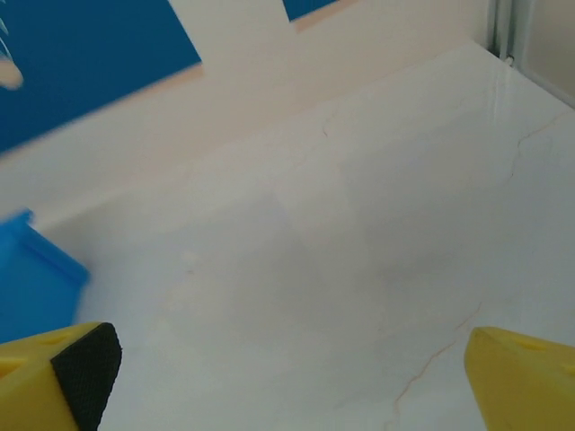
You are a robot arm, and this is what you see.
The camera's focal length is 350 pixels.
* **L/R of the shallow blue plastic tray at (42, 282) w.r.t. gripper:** left
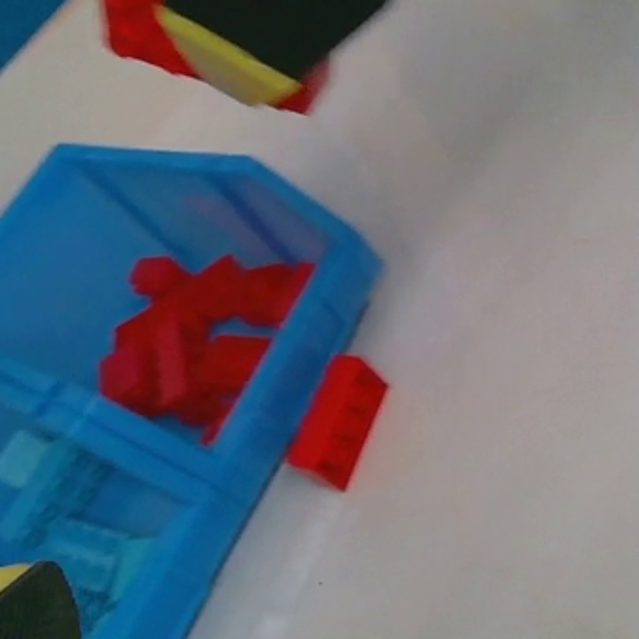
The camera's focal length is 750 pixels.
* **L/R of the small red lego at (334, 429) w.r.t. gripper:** left
